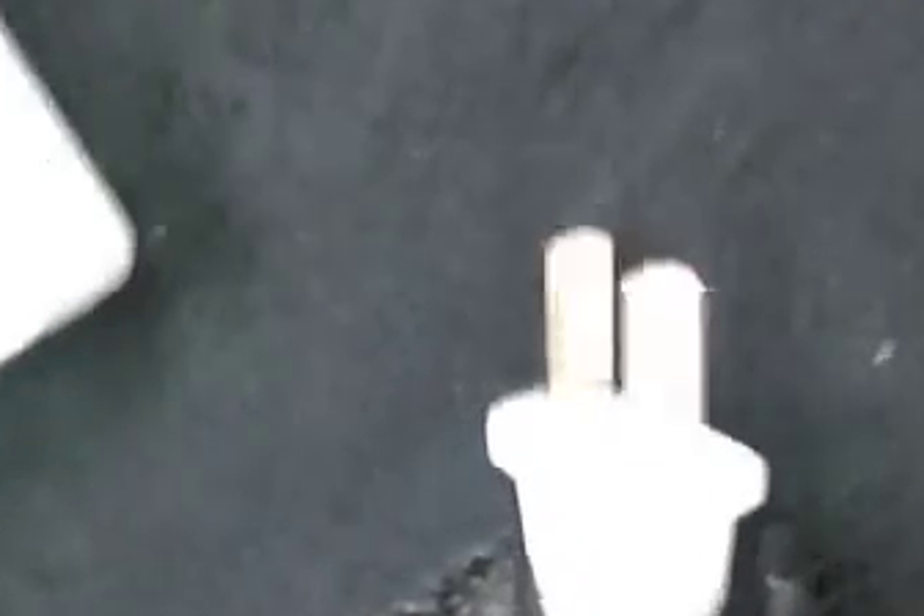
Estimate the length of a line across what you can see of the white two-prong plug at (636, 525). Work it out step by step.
True span ≈ 2.2 cm
Edges: (526, 551), (762, 497)
Span in the image = √((762 − 526)² + (551 − 497)²) = 242 px
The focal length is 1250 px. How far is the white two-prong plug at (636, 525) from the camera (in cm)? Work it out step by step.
Distance from the camera = focal length × true span ÷ span in the image = 1250 × 2.2 ÷ 242 = 11.4 cm
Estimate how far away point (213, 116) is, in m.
0.105
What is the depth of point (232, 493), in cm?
11.7
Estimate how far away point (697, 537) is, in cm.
10.9
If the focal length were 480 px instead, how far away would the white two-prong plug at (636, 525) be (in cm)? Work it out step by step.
Distance from the camera = focal length × true span ÷ span in the image = 480 × 2.2 ÷ 242 = 4.4 cm
